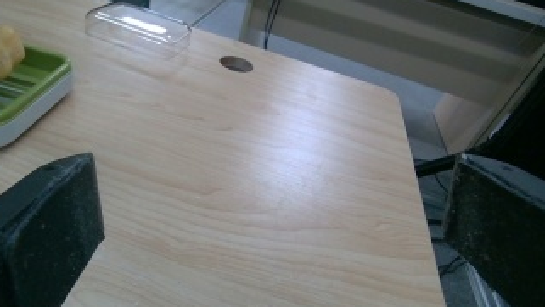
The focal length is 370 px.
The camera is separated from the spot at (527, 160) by 1241 millimetres.
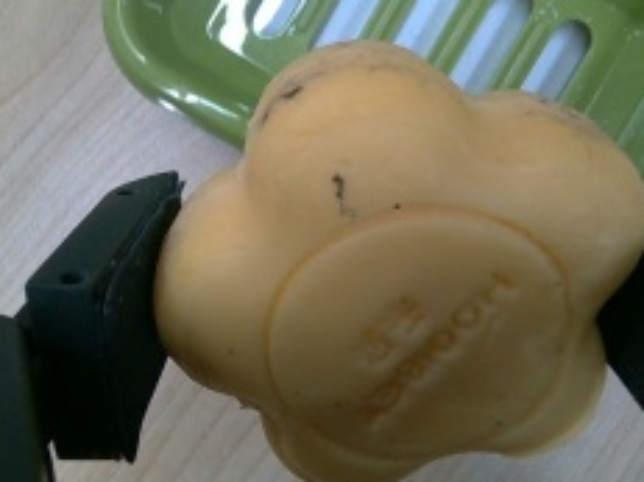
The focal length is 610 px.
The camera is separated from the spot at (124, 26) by 114 millimetres.
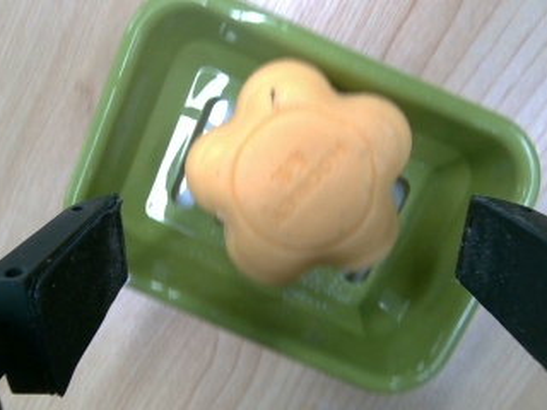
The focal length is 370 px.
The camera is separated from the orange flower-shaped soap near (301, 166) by 90 millimetres.
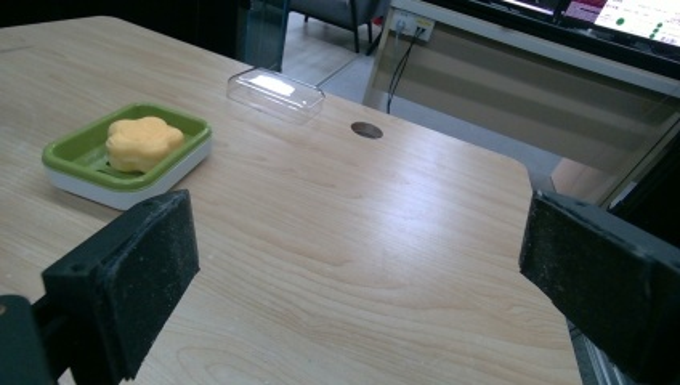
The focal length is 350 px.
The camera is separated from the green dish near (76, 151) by 296 millimetres.
